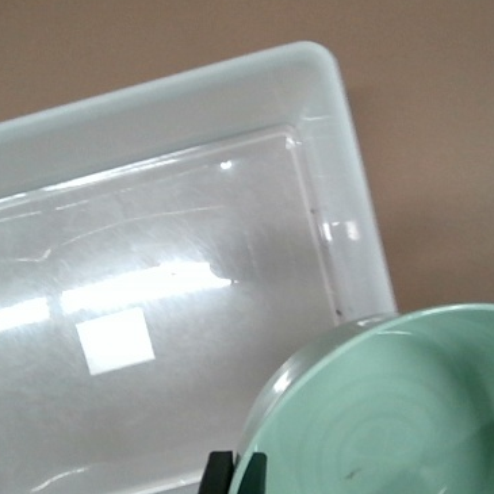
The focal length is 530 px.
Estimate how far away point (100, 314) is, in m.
0.354
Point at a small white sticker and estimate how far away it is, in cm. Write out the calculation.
Position in the image: (115, 340)
Endpoints: (83, 350), (147, 332)
Size in pixels = √((147 − 83)² + (350 − 332)²) = 66 px
Physical size ≈ 4.5 cm
Distance from the camera = focal length × physical size / size in pixels = 530 × 4.5 / 66 = 36.1 cm
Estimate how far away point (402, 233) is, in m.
0.354
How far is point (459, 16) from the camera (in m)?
0.344
